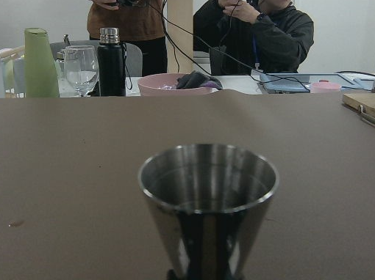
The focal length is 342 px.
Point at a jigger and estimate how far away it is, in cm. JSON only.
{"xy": [207, 199], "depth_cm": 18.1}
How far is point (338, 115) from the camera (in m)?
0.584
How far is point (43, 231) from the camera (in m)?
0.288
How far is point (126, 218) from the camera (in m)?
0.306
